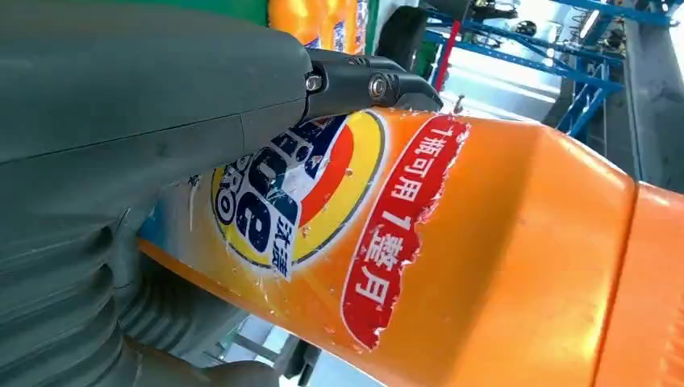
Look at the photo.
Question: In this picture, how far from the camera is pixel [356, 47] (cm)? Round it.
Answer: 67cm

